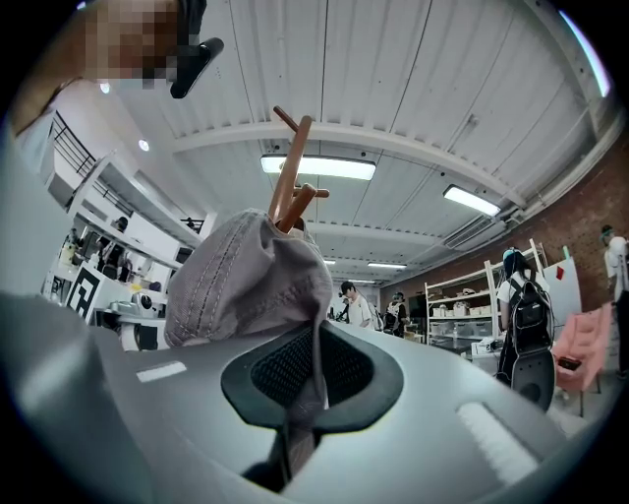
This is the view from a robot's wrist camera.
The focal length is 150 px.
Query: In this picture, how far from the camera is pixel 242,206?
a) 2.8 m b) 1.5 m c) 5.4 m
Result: a)
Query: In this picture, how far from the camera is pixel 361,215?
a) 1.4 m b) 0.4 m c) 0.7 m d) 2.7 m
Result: d)
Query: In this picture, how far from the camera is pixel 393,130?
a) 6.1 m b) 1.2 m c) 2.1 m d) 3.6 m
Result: b)
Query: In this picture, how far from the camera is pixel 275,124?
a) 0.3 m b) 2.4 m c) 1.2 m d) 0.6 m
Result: c)
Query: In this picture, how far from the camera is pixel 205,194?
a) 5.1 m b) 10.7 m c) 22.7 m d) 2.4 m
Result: d)
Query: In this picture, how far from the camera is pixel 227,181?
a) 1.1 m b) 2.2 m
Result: b)
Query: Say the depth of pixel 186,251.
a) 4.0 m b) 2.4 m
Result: a)
